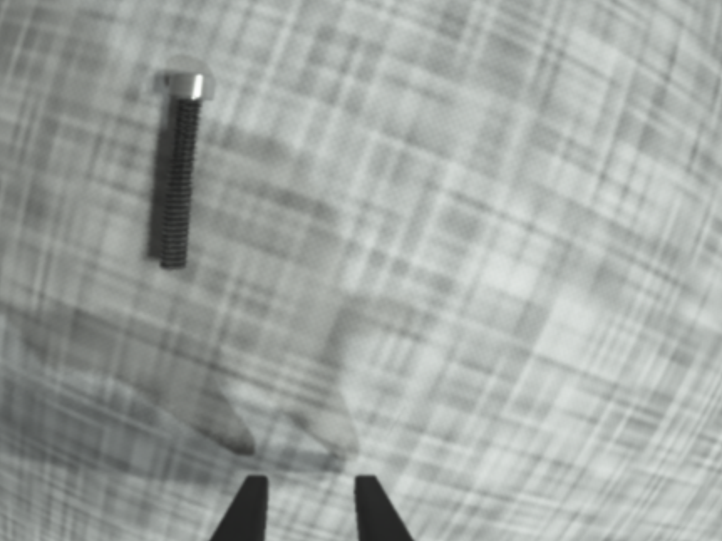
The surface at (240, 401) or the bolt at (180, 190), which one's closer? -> The bolt at (180, 190)
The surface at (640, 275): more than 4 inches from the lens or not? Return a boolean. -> True
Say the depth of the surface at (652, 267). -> About 5.7 inches
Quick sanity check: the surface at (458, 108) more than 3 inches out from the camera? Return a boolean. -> True
